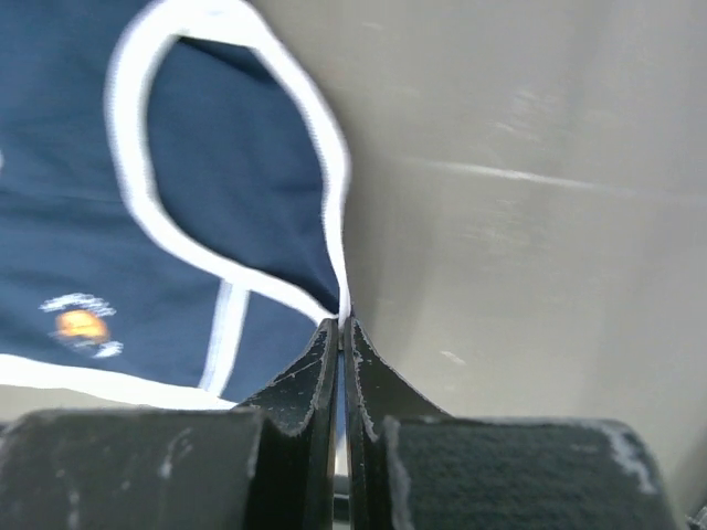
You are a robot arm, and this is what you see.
the point at column 361, row 282 z-depth	20 cm
depth of the point at column 481, row 261	19 cm
the point at column 178, row 298 depth value	21 cm
lens-to-point at column 339, row 322 distance	14 cm
